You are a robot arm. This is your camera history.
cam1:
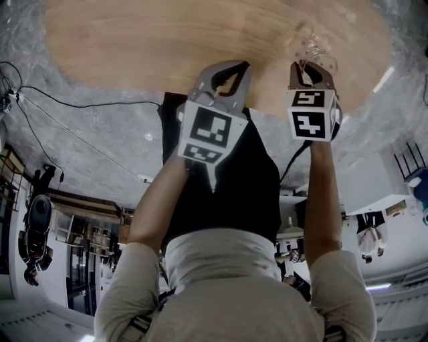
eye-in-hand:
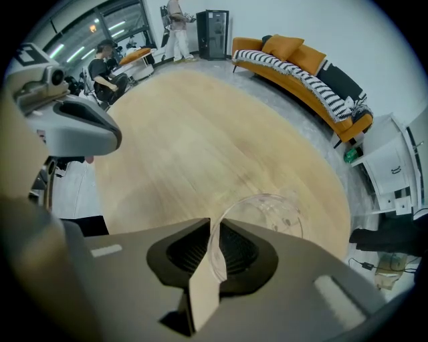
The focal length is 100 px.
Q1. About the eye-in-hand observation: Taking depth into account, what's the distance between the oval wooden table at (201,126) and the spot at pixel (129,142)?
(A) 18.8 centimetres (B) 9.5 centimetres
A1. (A) 18.8 centimetres

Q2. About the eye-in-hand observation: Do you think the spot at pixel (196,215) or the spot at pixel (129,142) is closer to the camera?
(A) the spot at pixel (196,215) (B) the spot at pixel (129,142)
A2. (A) the spot at pixel (196,215)

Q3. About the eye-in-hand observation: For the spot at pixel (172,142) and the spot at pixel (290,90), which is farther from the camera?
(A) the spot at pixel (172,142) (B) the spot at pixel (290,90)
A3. (B) the spot at pixel (290,90)

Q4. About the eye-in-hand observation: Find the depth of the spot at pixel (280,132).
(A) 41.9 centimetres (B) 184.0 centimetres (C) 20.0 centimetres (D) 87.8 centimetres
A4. (C) 20.0 centimetres

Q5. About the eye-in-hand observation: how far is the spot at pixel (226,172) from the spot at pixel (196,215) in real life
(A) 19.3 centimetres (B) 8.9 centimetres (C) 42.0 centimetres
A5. (B) 8.9 centimetres

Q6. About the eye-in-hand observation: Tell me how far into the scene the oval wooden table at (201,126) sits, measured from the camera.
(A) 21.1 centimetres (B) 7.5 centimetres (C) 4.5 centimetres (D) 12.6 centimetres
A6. (A) 21.1 centimetres

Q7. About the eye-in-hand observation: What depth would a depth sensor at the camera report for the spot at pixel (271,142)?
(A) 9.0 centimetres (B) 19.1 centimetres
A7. (B) 19.1 centimetres

